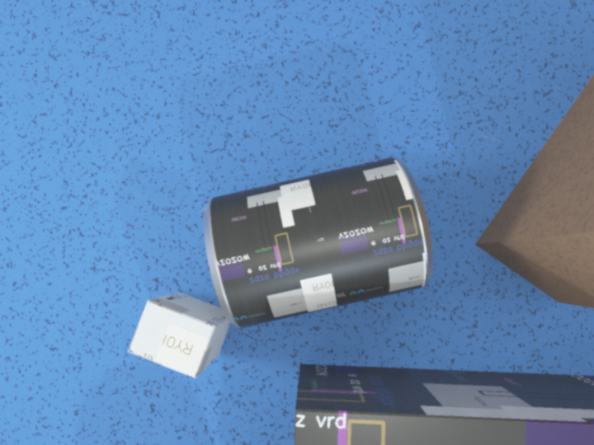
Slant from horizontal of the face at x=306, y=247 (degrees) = 3
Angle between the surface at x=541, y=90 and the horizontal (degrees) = 0
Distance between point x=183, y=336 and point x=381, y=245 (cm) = 11
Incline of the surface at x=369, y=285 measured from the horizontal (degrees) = 50
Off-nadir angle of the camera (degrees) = 5
